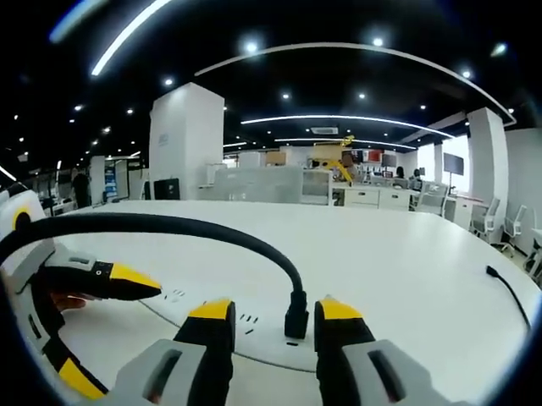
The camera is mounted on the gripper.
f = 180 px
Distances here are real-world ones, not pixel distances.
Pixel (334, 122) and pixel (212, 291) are 547 centimetres apart.
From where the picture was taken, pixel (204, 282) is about 19 centimetres away.
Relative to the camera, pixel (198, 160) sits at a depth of 257 centimetres.
